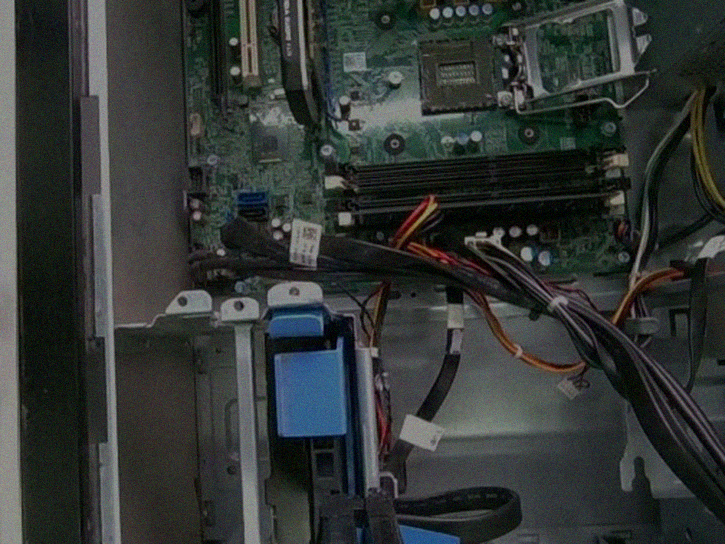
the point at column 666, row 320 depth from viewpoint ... 11.3 in.
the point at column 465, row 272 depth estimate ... 10.2 in.
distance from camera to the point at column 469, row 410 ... 12.8 in.
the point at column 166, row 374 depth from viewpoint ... 10.9 in.
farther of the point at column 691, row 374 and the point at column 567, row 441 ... The point at column 567, row 441.
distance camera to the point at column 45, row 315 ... 6.4 in.
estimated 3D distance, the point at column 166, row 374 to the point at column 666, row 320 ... 9.7 in.
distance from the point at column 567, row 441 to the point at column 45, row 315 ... 10.9 in.
